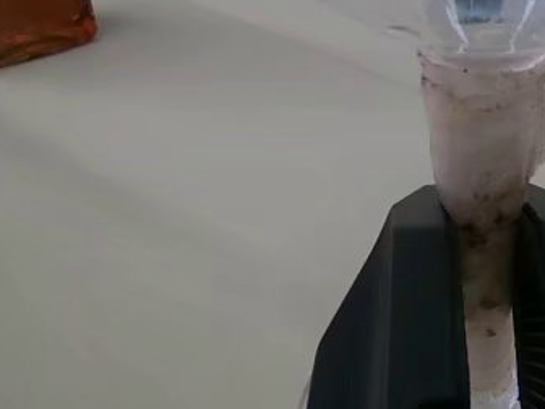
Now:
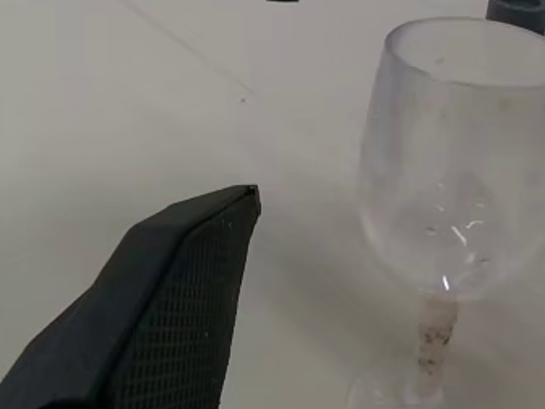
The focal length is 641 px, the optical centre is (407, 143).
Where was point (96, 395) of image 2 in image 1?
on the gripper
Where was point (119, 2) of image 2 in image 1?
out of view
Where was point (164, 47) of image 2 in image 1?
out of view
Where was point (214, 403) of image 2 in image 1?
on the gripper
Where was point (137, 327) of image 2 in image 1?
on the gripper
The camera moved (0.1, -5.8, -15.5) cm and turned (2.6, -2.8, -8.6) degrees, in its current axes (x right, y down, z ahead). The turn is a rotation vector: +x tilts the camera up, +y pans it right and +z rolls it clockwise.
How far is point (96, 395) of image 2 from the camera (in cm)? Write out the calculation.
Same point in image 1: it moves with the camera, so can't triangulate
Depth by eye ≈ 5.7 cm
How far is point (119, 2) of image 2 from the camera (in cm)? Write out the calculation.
Same point in image 1: out of view, so can't triangulate
Depth by eye ≈ 62.7 cm
